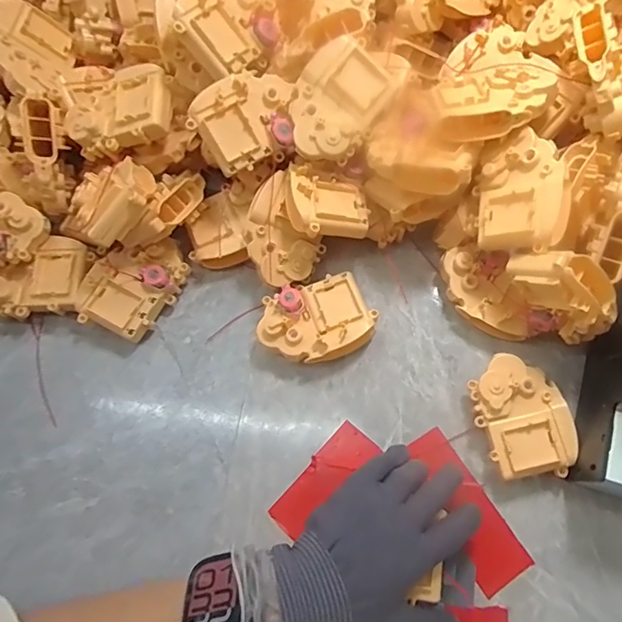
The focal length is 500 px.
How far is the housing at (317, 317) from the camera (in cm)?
44.8
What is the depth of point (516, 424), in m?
0.400
